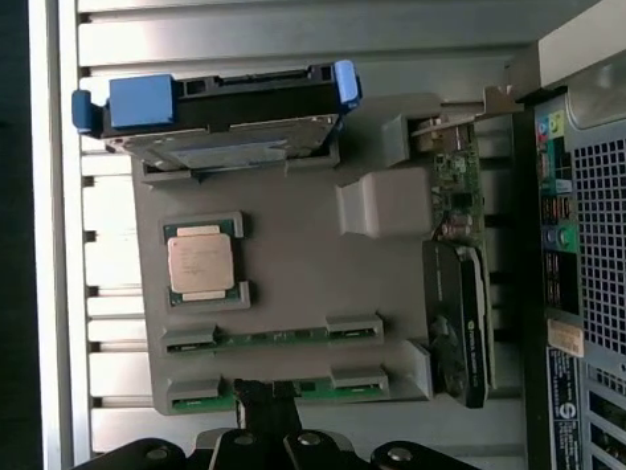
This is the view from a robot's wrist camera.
how wide the square silver processor is?
(a) 43 millimetres
(b) 81 millimetres
Answer: a
distance from camera to the square silver processor?
(a) 350 millimetres
(b) 203 millimetres
Answer: a
